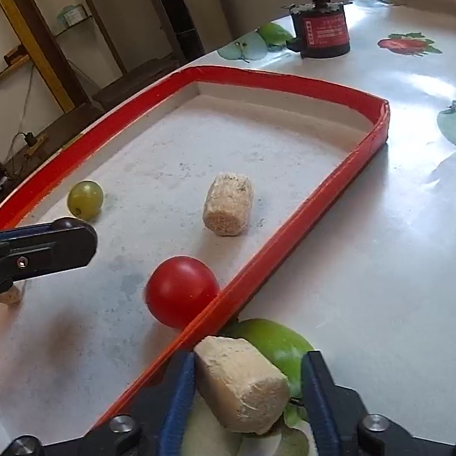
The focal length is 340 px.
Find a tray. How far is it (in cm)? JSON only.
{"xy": [42, 369], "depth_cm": 16.0}
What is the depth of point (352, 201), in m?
0.177
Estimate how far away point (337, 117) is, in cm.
21.1
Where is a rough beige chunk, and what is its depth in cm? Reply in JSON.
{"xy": [244, 391], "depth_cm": 10.4}
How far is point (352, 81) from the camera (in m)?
0.256
